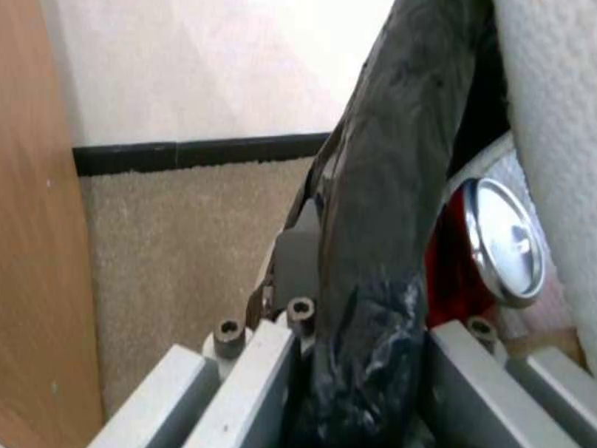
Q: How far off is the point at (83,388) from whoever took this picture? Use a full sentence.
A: The point at (83,388) sits 0.374 m from the camera.
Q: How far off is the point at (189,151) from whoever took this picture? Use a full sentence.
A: The point at (189,151) sits 0.669 m from the camera.
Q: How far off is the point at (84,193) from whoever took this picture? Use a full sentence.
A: The point at (84,193) sits 0.616 m from the camera.
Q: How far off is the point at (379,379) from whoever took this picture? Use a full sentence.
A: The point at (379,379) sits 0.076 m from the camera.
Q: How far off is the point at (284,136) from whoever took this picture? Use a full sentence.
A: The point at (284,136) sits 0.727 m from the camera.
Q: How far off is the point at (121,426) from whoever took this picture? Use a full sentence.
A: The point at (121,426) sits 0.066 m from the camera.
